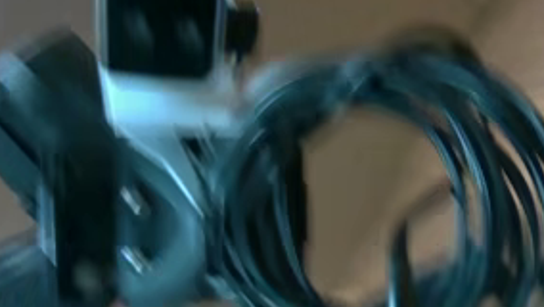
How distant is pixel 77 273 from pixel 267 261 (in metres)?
0.115

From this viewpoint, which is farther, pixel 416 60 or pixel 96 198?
pixel 96 198

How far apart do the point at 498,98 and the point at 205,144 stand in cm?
12.2

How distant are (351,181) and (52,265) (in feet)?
2.261

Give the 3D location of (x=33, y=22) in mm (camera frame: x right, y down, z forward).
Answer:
(-320, -178, 970)

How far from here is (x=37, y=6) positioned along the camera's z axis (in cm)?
96.7

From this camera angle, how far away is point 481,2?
897 millimetres

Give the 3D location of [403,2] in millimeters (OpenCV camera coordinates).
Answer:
(191, -217, 902)

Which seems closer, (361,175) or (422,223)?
(422,223)

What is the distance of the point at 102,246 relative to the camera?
25.7cm

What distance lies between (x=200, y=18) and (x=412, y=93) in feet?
0.401

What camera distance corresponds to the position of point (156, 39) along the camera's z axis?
25.1cm

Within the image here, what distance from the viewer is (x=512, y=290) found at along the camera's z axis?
145 millimetres

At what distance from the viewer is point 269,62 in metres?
0.924

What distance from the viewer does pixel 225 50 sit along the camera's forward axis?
0.260 m

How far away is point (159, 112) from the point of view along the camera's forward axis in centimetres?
25.1

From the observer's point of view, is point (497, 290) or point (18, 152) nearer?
point (497, 290)
